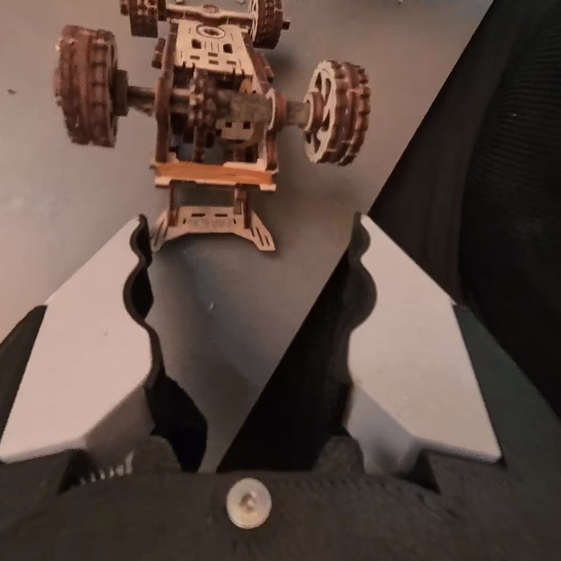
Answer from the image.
farther item, the wooden model car at [212, 107] vs the spot at [560, 111]:
the spot at [560, 111]
the spot at [8, 372] distance from lens:
69 mm
est. distance the wooden model car at [212, 107] to the spot at [352, 396]:
89 mm
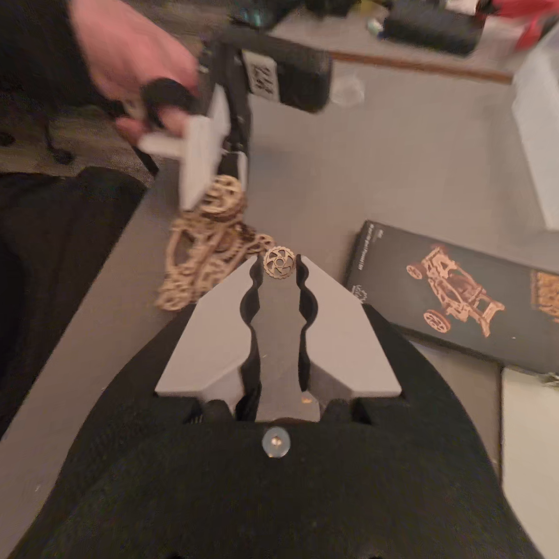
farther item, the dark kit box at [453, 290] vs the small wooden gear wheel at [279, 265]:
the dark kit box
the model at [208, 251] distance from lens:
178 mm
est. distance the spot at [75, 282] to the model at [208, 251]:
172 mm
